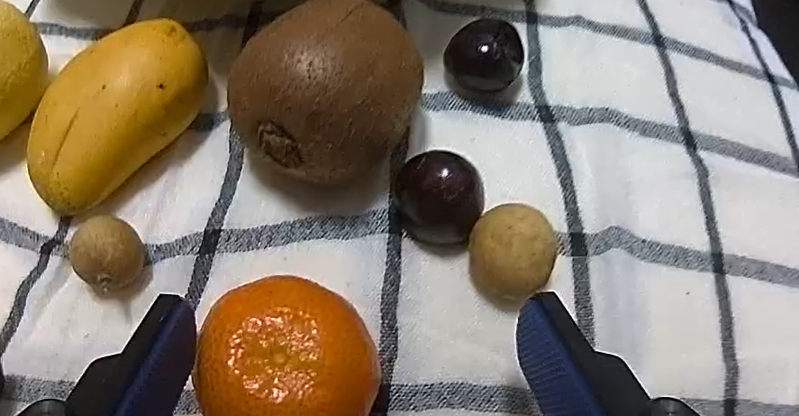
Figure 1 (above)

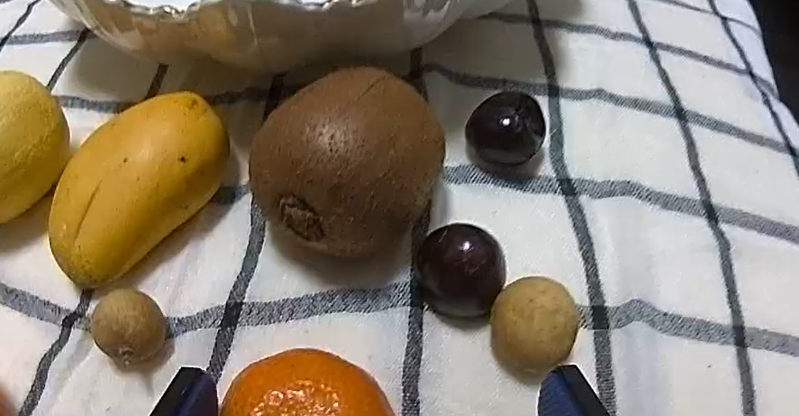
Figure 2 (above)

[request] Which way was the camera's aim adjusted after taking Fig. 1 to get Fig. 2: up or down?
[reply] up
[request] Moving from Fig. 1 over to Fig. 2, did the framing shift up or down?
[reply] up
